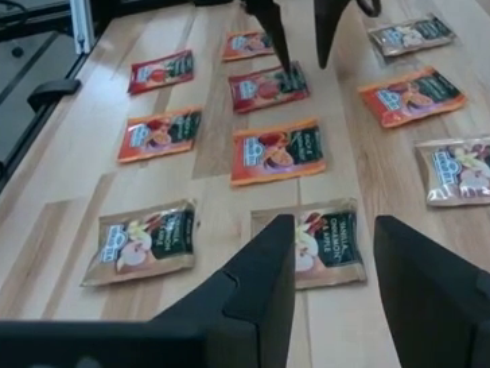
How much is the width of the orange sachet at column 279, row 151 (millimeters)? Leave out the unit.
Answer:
73
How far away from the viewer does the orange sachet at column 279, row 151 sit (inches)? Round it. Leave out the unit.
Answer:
14
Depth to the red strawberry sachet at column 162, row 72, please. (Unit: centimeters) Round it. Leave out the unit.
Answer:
51
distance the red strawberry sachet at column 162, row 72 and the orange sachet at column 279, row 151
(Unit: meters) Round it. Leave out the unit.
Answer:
0.22
